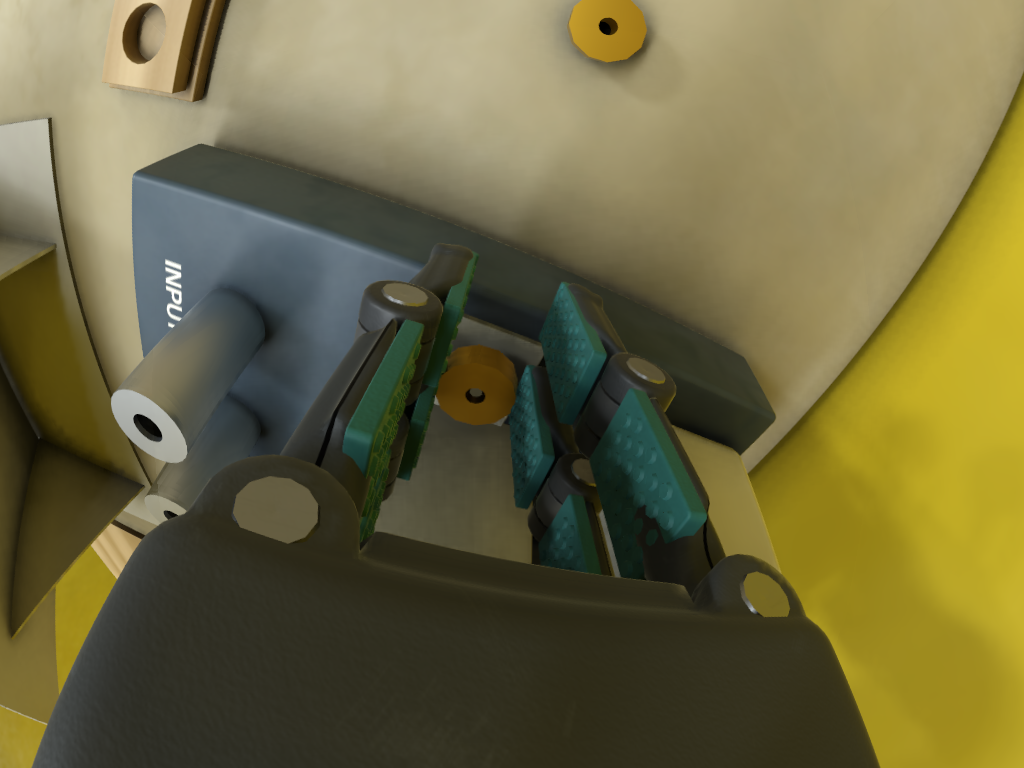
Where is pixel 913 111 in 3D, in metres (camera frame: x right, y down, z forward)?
(0.187, -0.127, 0.127)

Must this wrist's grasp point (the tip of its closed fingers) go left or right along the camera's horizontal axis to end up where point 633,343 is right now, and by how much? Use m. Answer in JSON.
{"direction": "right", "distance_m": 0.049}

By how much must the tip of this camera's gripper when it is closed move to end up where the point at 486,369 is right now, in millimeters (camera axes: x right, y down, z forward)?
(-3, 1, 13)

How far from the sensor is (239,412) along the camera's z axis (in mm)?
178

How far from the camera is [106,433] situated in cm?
29.0

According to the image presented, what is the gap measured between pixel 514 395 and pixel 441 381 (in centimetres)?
2.4

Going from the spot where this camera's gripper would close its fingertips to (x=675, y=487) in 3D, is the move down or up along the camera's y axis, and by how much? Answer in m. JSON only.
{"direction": "down", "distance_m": 0.021}

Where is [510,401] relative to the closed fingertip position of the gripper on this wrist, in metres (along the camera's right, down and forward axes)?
(0.005, 0.011, 0.021)

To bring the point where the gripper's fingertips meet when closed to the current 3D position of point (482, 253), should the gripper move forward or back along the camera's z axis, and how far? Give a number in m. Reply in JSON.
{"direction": "forward", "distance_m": 0.036}

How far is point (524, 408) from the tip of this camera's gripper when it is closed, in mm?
18

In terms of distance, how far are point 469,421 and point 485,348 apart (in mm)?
27

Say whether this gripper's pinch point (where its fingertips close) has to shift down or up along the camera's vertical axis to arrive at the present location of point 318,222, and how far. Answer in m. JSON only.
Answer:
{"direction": "up", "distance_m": 0.048}

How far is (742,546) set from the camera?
0.136 m

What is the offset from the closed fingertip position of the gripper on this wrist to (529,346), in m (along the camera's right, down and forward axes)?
(0.011, -0.008, 0.025)

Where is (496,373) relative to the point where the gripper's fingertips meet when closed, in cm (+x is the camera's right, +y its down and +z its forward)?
(0.0, 0.2, 1.4)

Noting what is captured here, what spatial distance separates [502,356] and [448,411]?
27 mm

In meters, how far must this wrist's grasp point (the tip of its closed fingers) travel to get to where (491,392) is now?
0.021

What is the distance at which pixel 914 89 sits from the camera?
0.393 feet

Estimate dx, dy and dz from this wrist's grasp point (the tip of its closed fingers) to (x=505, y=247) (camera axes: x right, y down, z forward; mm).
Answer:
(3, -49, 49)

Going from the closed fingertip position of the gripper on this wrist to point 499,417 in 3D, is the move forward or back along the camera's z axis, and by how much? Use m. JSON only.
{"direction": "forward", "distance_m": 0.026}
